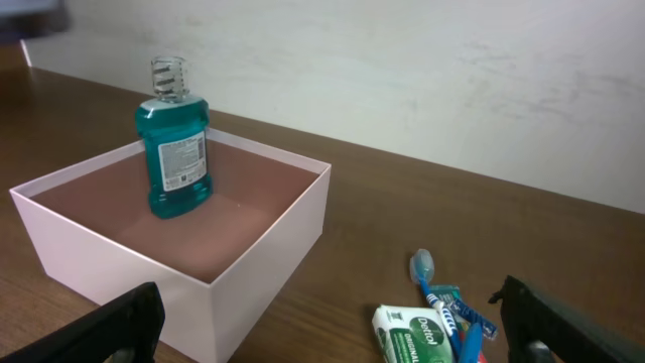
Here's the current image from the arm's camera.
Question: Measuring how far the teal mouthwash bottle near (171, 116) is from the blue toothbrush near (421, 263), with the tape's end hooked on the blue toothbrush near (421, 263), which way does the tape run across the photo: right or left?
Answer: Left.

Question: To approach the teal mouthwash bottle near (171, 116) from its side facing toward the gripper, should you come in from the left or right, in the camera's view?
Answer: Right.

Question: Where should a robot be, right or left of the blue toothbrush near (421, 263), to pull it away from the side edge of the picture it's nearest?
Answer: Left.

